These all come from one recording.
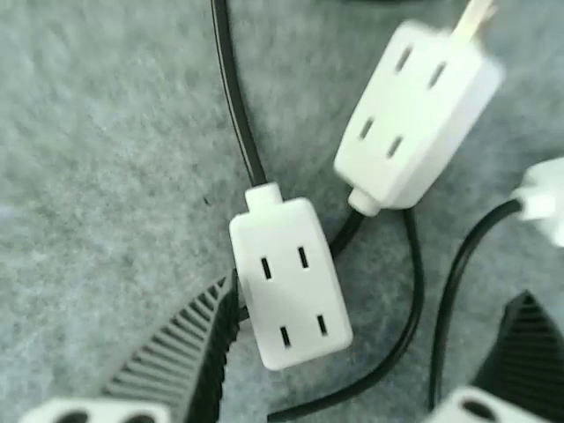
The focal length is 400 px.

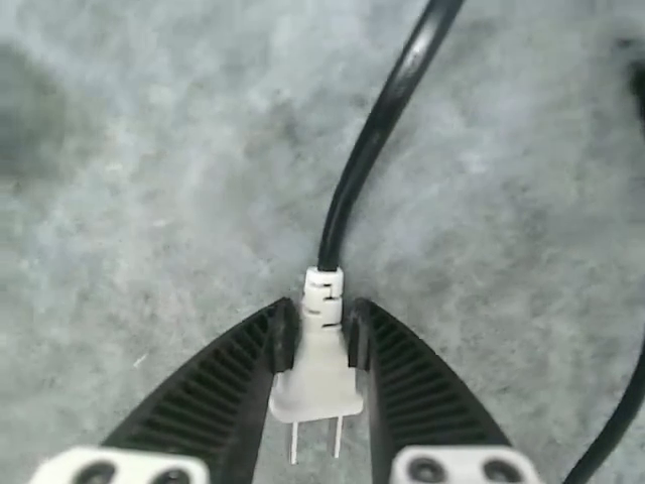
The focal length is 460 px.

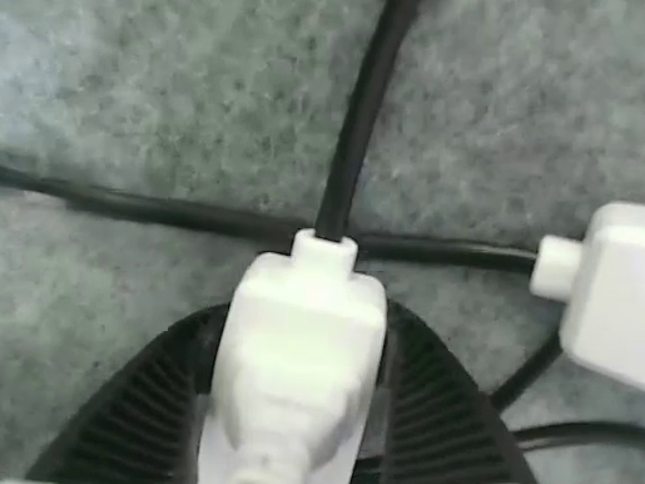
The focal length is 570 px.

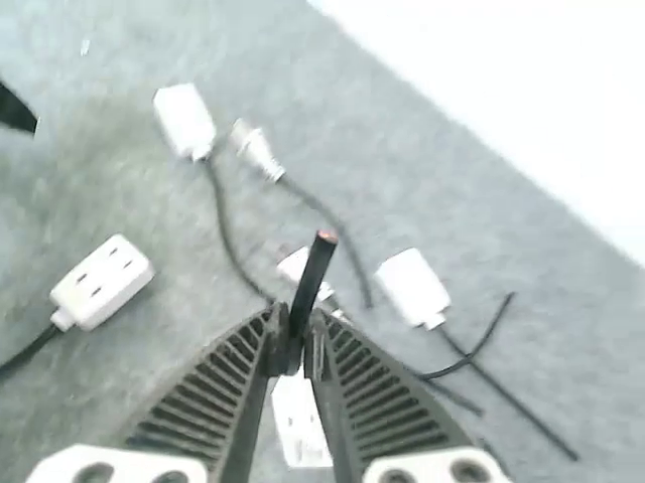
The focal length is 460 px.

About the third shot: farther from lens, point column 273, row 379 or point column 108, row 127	point column 108, row 127
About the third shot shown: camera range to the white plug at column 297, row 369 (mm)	106
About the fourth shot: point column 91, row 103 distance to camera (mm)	407
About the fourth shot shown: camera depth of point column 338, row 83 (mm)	515
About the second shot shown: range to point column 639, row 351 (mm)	141
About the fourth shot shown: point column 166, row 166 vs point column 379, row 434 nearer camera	point column 379, row 434
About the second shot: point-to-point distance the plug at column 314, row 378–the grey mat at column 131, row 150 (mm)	73
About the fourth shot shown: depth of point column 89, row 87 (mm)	415
